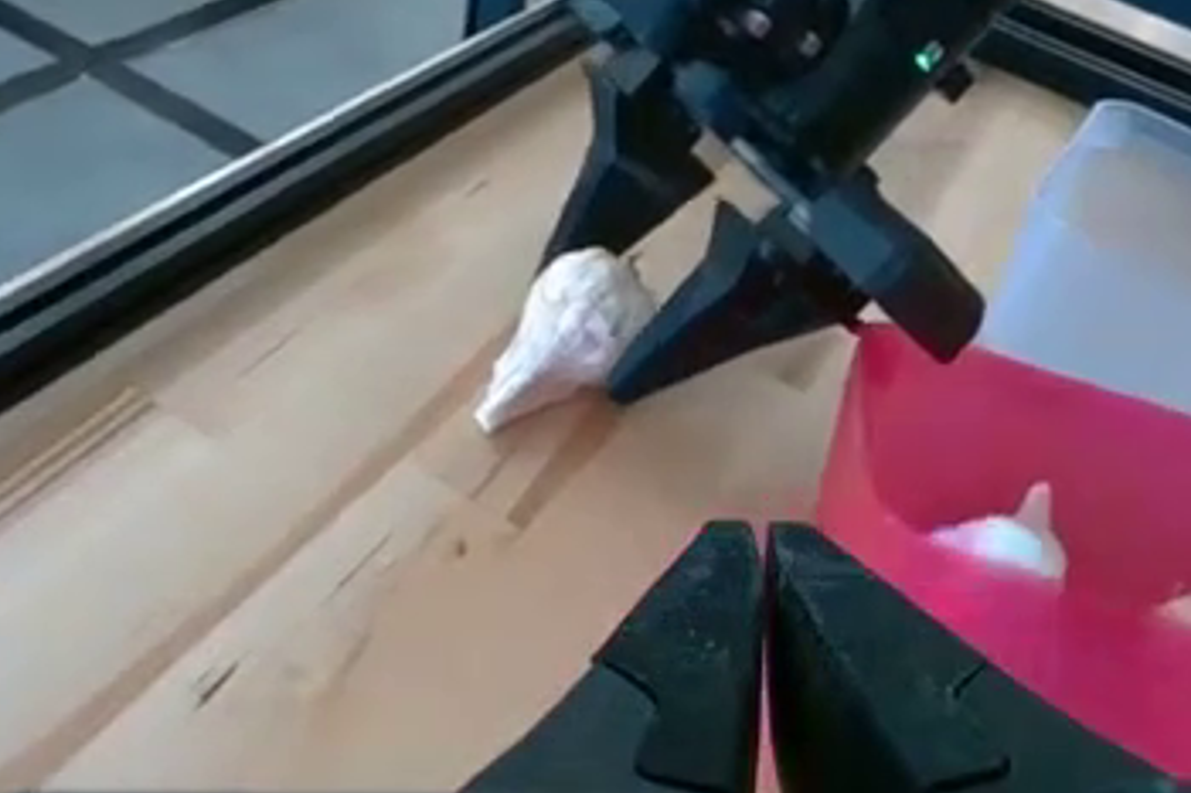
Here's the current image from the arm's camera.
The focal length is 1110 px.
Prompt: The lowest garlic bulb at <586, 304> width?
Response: Around 3.2 cm.

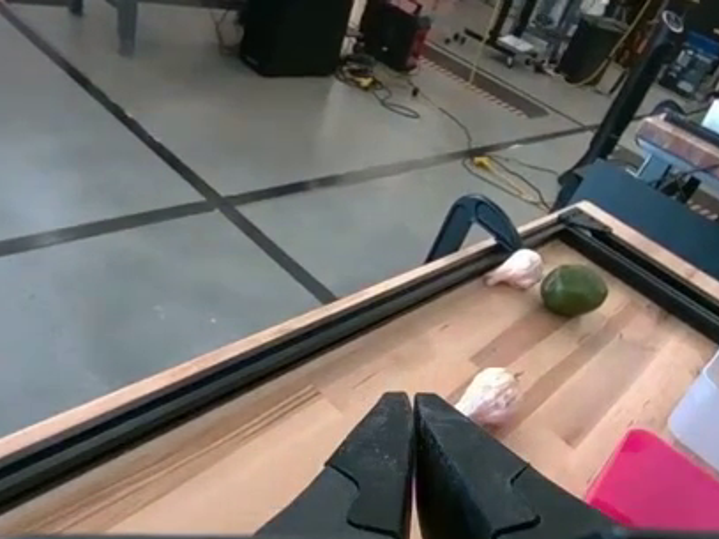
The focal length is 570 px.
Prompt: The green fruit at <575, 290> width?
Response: Around 6.8 cm.

